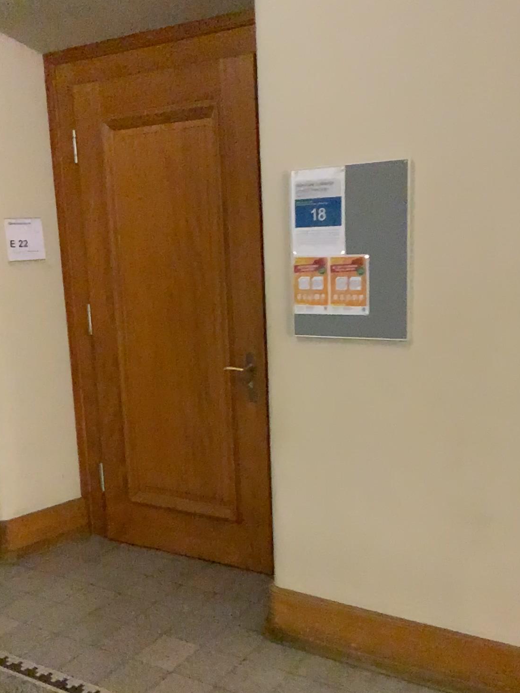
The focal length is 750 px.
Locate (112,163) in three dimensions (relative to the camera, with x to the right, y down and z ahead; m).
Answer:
(-0.72, -0.89, 3.69)

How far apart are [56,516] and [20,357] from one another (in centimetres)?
89

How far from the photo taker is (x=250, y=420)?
3.51 metres

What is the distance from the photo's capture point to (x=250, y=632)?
3027 millimetres

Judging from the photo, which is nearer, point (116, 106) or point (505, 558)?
point (505, 558)

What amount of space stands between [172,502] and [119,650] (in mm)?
1004

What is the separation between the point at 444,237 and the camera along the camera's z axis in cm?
243

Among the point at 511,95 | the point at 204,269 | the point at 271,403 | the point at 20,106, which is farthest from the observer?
the point at 20,106

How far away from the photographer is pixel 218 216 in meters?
3.43

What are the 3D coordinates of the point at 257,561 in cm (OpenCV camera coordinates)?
(-1, 104, 359)

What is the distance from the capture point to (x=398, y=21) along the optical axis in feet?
7.91

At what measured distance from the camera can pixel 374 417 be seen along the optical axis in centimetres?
265

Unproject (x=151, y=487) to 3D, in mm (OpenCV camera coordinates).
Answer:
(-564, 737, 3879)

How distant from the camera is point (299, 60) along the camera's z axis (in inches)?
102

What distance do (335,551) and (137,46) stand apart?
2436mm

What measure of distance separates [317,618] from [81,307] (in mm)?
2017

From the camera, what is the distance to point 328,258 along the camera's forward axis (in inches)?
104

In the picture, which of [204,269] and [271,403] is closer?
[271,403]

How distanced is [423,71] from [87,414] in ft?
8.19

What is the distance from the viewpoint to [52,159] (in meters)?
3.91

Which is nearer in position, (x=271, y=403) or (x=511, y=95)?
(x=511, y=95)

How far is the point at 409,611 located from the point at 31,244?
2.55 m

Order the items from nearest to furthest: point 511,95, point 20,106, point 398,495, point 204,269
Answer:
point 511,95 < point 398,495 < point 204,269 < point 20,106
